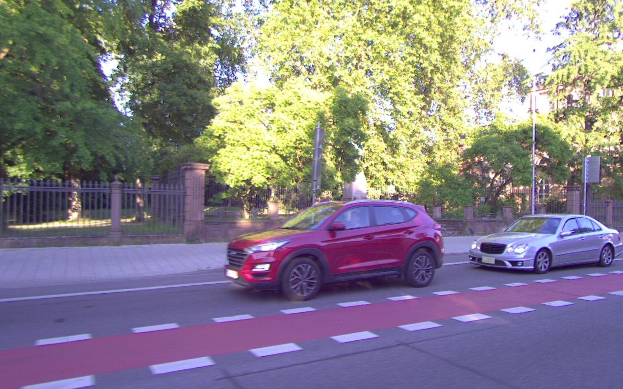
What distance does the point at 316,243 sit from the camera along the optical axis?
725cm

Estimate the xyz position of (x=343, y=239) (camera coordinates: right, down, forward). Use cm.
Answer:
(55, 75, 755)

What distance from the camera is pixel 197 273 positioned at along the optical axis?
10.1m

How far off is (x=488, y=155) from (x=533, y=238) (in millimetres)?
14451

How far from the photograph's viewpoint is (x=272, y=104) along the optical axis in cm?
1834

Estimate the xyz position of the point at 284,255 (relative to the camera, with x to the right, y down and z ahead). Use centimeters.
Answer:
(-44, 95, 704)

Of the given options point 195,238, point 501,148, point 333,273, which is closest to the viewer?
point 333,273

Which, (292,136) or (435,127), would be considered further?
(435,127)

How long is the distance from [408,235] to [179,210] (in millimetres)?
9568

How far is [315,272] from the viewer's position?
287 inches

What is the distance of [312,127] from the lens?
54.2 feet

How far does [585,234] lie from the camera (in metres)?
11.4

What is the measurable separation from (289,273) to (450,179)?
69.7ft

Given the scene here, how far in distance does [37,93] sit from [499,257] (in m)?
14.2

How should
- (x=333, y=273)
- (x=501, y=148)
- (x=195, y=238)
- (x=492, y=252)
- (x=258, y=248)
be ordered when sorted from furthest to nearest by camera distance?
(x=501, y=148) → (x=195, y=238) → (x=492, y=252) → (x=333, y=273) → (x=258, y=248)

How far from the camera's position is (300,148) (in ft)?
54.7

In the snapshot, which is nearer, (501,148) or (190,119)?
(501,148)

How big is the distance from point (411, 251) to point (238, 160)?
8385mm

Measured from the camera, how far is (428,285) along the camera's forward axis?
27.3 ft

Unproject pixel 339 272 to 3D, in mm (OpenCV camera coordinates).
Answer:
(501, 1332, 7668)

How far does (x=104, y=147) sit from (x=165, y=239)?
3.57m

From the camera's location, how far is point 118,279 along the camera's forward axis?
9.26m

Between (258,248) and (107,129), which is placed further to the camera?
(107,129)
